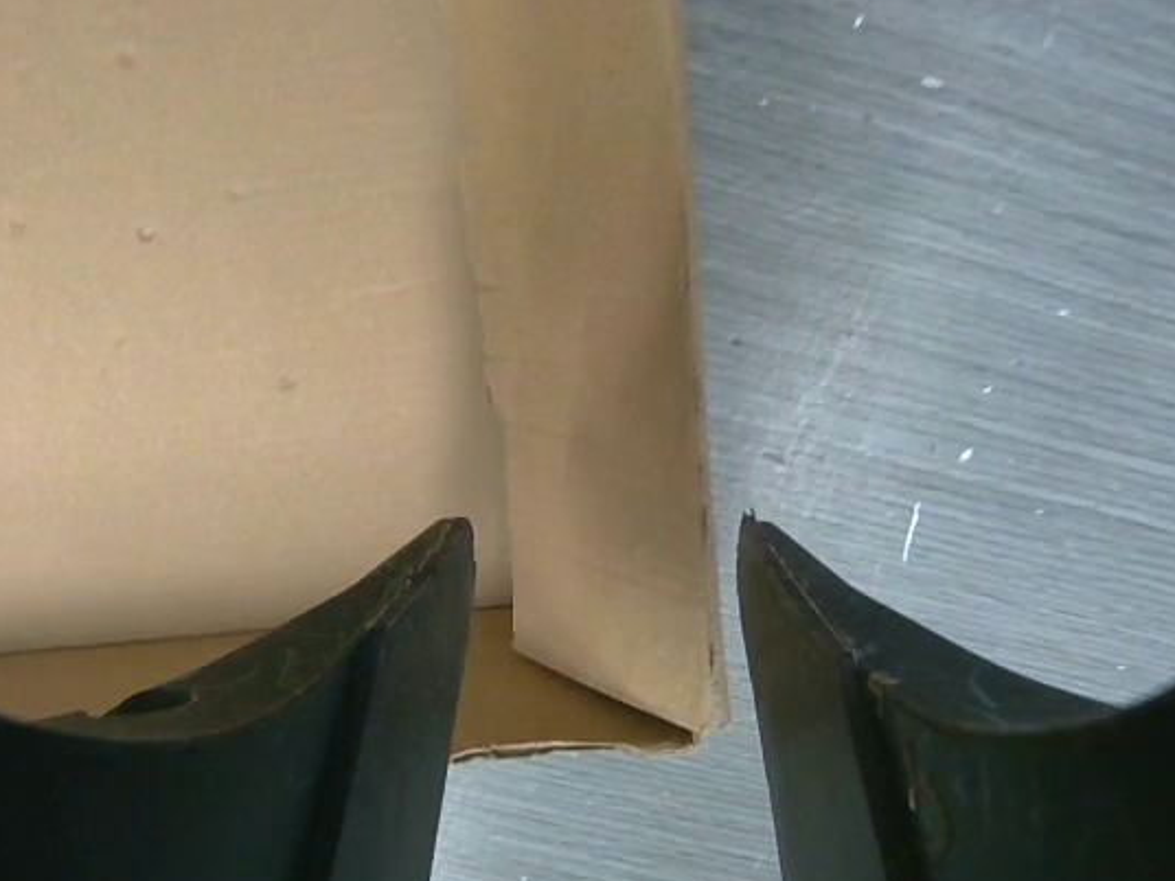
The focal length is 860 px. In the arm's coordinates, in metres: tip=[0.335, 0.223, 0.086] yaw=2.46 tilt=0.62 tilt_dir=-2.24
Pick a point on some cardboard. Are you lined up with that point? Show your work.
Cardboard: pixel (307, 257)
Spot straight below the gripper: (600, 490)
Gap right in the picture: about -0.070 m
Gap up in the picture: about 0.044 m
Picture right, in the arm's axes = (cos(yaw), sin(yaw)) = (cos(2.46), sin(2.46)) = (-0.777, 0.630)
Picture up, in the arm's axes = (-sin(yaw), cos(yaw)) = (-0.630, -0.777)
Move = gap right * picture right + gap up * picture up = -0.070 * (-0.777, 0.630) + 0.044 * (-0.630, -0.777) = (0.027, -0.078) m
New position = tip + move = (0.335, 0.223) + (0.027, -0.078) = (0.362, 0.145) m
Distance to move = sqrt(0.027^2 + (-0.078)^2) = 0.083 m
Lined up (within 0.02 m)? 0.083 >= 0.02, so no
